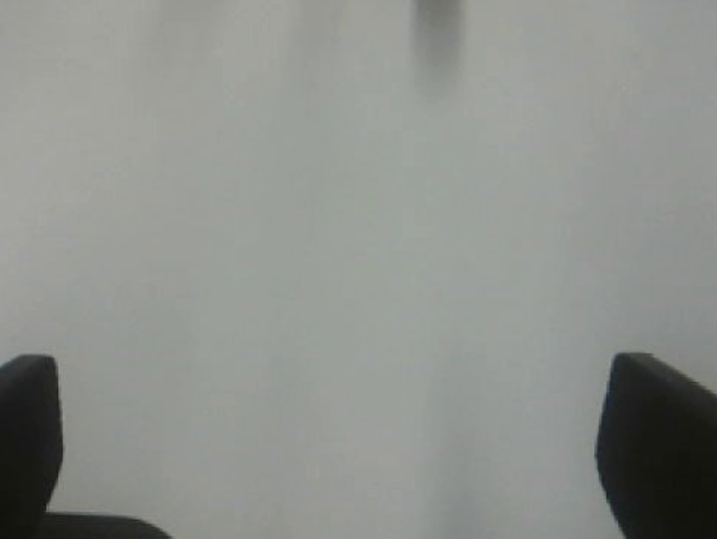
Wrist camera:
I want to know how far the spot at pixel (120,270) is from the camera. Measure in centimeters.
=> 40.8 centimeters or so.
Depth-wise, the spot at pixel (448,391) or the spot at pixel (633,12): which comes first?
=> The spot at pixel (448,391) is nearer.
Can you tell how far the spot at pixel (600,205) is from the camera? Measure in centimeters.
=> It's roughly 42.1 centimeters from the lens.
Distance of the spot at pixel (398,424) from camera < 83 centimeters? (Y/N)
=> Y
what depth is the spot at pixel (376,295) at
Measure in centimeters.
=> About 40.2 centimeters from the camera.
